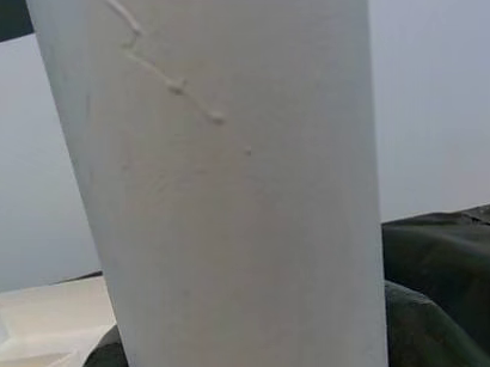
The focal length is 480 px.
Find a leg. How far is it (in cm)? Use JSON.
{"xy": [236, 255], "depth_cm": 5.5}
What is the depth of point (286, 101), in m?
0.053
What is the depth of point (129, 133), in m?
0.054
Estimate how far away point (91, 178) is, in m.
0.058
